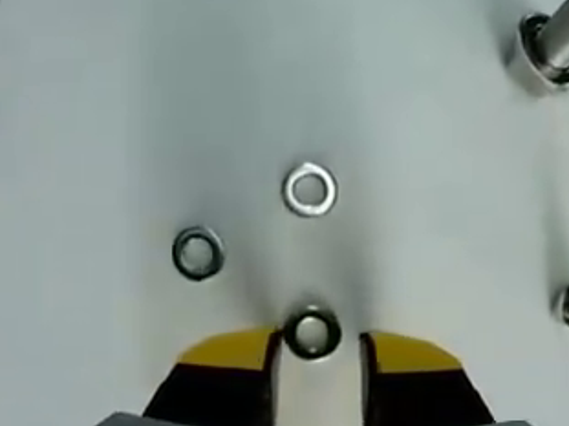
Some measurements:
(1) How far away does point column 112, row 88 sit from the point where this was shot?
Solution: Estimated at 146mm.
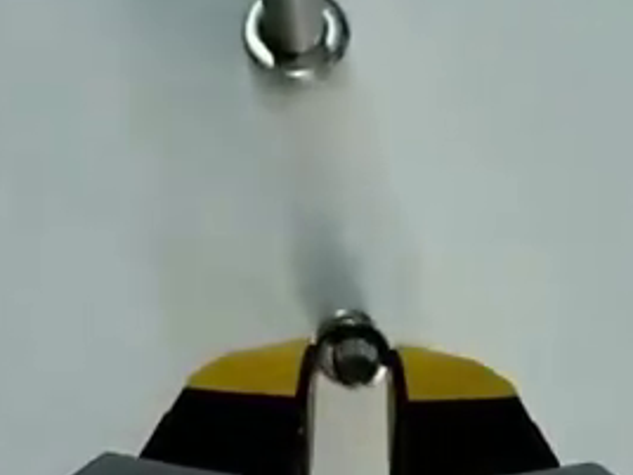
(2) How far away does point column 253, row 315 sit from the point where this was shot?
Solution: Estimated at 169mm.
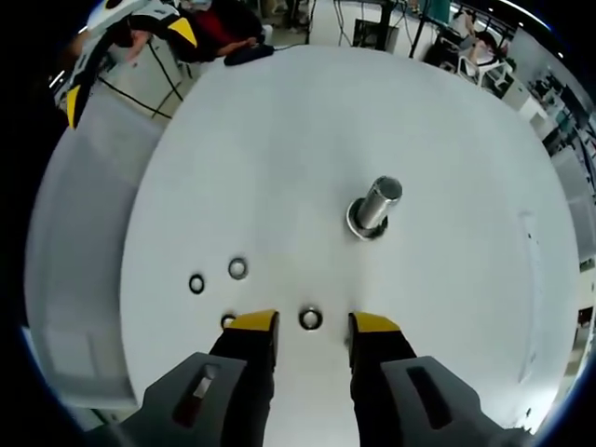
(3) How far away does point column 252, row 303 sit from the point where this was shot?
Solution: Estimated at 151mm.
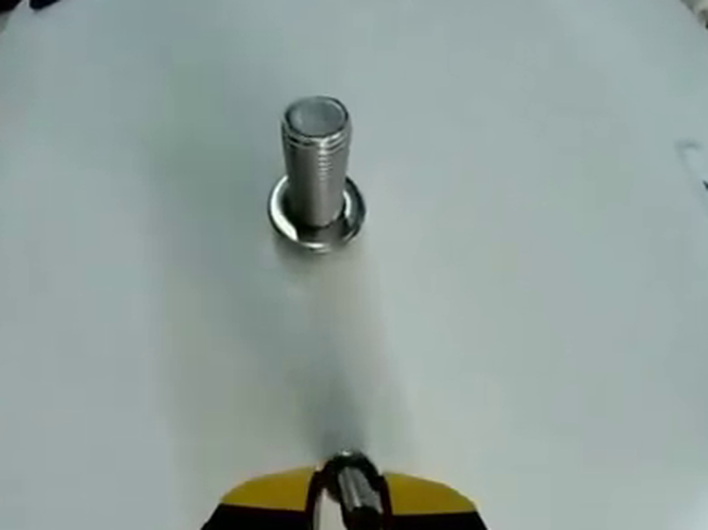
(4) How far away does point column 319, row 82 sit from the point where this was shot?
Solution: Estimated at 192mm.
